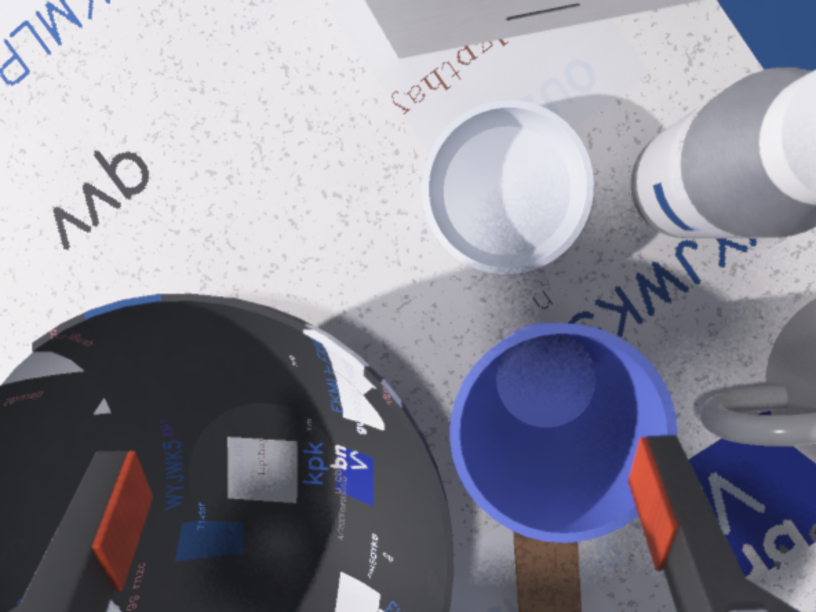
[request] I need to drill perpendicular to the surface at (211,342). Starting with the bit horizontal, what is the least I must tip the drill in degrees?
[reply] 40
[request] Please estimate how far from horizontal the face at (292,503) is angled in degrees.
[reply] 0
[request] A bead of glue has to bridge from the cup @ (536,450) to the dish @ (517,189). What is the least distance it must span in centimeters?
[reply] 2.1
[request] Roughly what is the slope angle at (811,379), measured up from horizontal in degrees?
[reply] 90
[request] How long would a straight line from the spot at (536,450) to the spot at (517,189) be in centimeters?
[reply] 10.5
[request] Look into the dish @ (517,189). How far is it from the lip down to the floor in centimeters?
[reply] 1.7
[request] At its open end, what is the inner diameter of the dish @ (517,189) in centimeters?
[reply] 6.1
